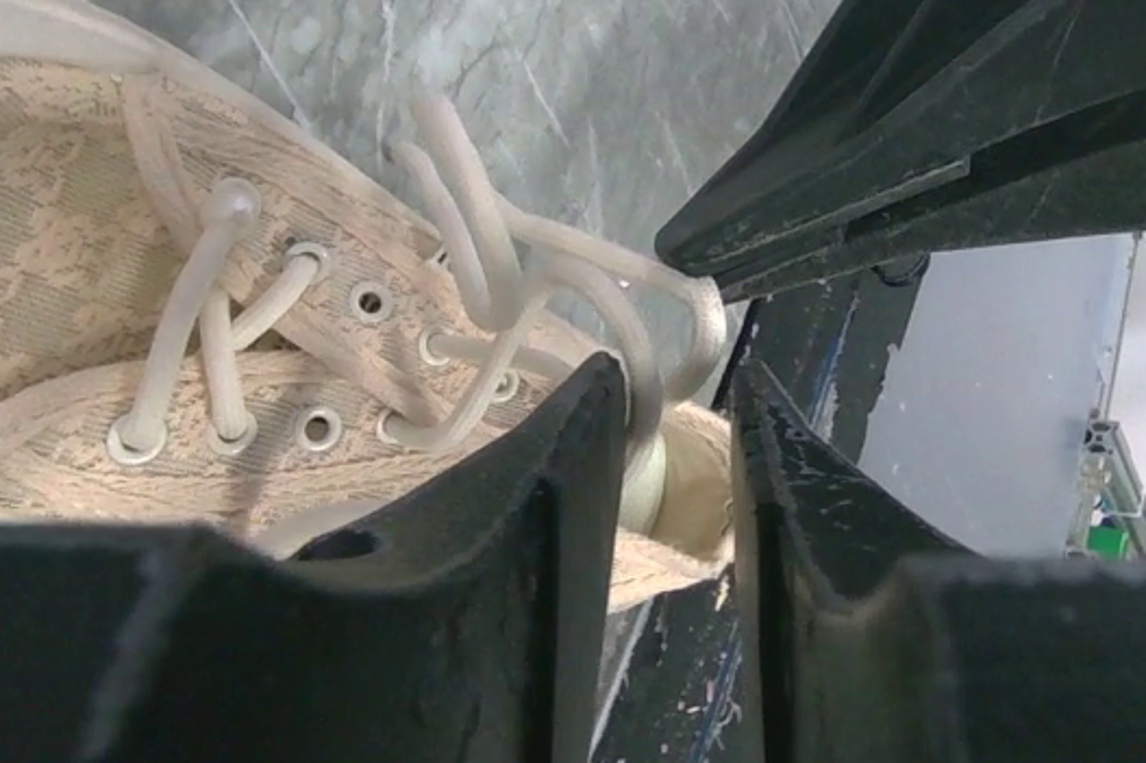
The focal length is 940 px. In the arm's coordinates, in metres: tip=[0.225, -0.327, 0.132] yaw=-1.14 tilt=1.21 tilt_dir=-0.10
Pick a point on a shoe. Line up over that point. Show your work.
Shoe: at (68, 207)
Where the gripper would land: (410, 353)
Offset right in the picture: about -0.054 m
Offset up in the picture: about 0.027 m
Picture right, in the arm's axes = (cos(yaw), sin(yaw)) = (cos(-1.14), sin(-1.14)) = (0.418, -0.909)
Picture up, in the arm's axes = (-sin(yaw), cos(yaw)) = (0.909, 0.418)
Move = offset right * picture right + offset up * picture up = -0.054 * (0.418, -0.909) + 0.027 * (0.909, 0.418) = (0.002, 0.060) m
Target = tip + move = (0.225, -0.327) + (0.002, 0.060) = (0.227, -0.267) m
Length of the move = sqrt(0.002^2 + 0.060^2) = 0.060 m
Already lined up (within 0.02 m)? 0.060 >= 0.02, so no
